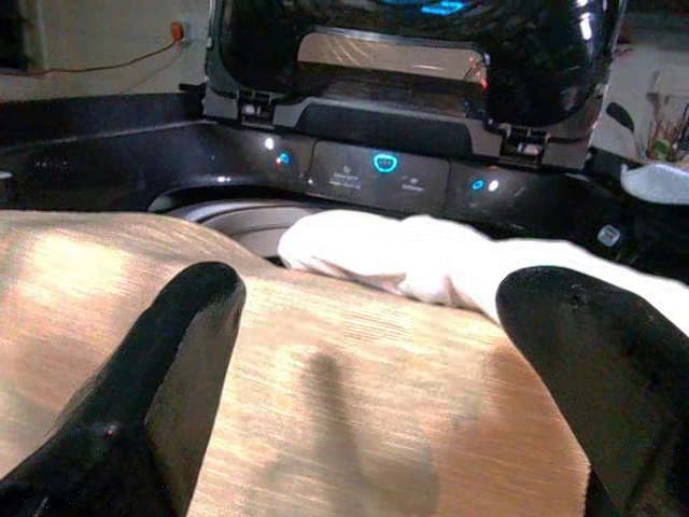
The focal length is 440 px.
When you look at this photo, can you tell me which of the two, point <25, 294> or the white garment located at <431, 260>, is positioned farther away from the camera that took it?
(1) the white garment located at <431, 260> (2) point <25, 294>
2
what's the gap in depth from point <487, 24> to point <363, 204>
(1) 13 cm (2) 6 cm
1
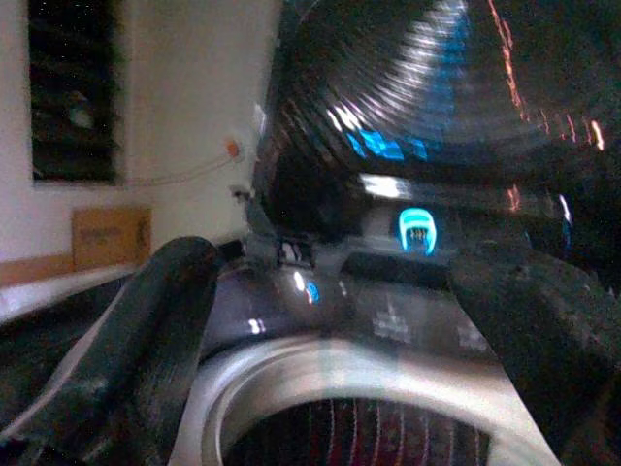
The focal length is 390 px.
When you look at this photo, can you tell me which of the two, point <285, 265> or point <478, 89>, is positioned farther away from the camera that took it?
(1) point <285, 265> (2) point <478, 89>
1
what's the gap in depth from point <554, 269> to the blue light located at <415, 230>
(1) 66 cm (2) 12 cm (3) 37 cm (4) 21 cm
3
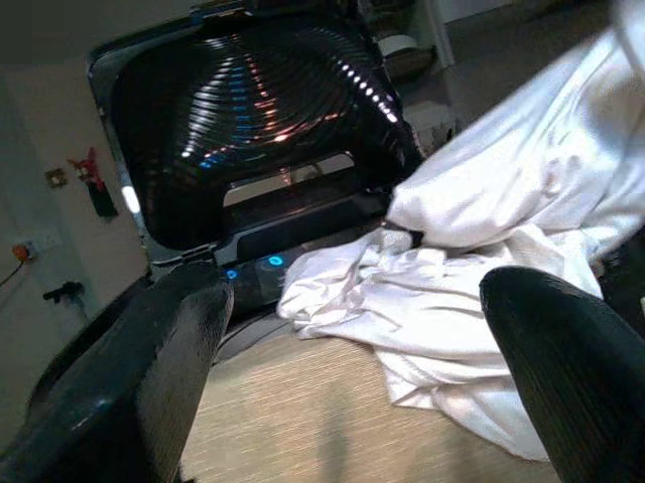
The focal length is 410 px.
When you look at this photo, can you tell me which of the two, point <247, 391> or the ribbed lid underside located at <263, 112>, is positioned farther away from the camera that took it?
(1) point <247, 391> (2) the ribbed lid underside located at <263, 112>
2
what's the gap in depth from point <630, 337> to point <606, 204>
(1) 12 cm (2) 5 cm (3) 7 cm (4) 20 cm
4
